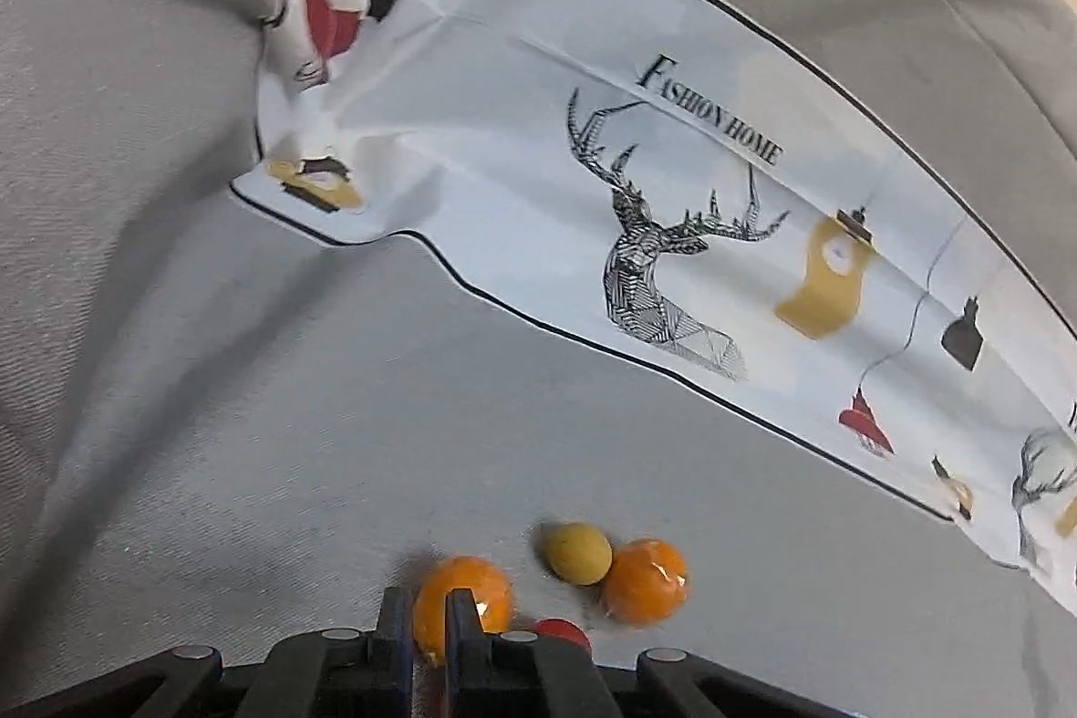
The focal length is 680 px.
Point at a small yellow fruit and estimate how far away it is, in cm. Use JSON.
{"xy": [575, 553], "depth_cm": 28.4}
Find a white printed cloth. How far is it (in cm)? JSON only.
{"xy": [726, 241], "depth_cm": 45.2}
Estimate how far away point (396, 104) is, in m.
0.41
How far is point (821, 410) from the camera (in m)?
0.48
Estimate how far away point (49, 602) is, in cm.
19.2
